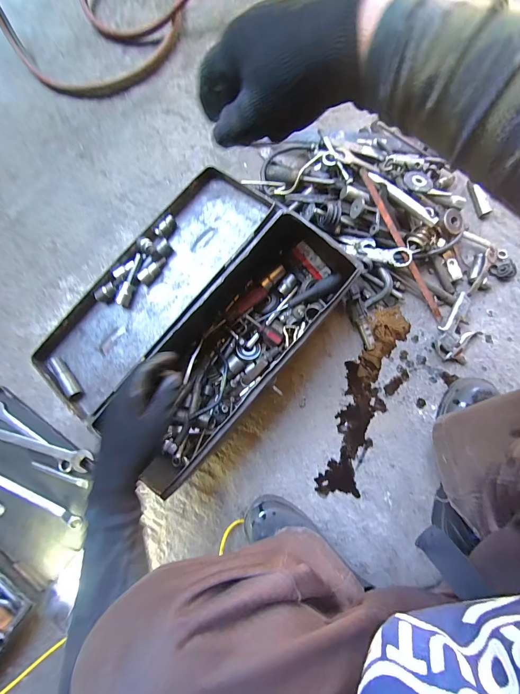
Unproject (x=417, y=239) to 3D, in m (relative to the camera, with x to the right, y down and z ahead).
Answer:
(0.281, -0.191, 0.532)

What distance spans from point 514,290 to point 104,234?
831mm

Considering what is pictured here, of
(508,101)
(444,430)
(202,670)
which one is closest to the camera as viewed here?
(508,101)

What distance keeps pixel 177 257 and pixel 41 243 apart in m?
0.341

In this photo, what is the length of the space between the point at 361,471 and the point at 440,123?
52.6 cm

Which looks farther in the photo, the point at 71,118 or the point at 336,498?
the point at 71,118

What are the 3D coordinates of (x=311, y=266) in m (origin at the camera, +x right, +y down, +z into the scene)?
(0.092, -0.143, 0.532)

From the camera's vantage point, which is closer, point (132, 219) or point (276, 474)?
point (276, 474)

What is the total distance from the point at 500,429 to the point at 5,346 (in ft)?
2.817

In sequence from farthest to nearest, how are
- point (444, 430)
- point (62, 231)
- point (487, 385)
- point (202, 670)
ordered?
point (62, 231) > point (487, 385) > point (444, 430) > point (202, 670)

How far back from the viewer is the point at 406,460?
1.786 feet

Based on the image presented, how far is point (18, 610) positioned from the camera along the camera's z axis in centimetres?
50.2

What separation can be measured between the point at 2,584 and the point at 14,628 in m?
0.073

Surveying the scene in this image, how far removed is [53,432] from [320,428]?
0.516 meters

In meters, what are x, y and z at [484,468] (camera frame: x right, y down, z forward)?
(0.300, 0.162, 0.398)

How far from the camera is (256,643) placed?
193 millimetres

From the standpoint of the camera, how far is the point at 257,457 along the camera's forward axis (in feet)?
1.833

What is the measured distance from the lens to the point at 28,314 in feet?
2.003

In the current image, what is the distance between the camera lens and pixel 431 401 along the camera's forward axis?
559 millimetres

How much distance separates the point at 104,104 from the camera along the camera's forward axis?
2.178 feet

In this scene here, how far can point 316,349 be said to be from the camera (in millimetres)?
570

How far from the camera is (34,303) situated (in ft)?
2.012

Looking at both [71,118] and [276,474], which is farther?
[71,118]
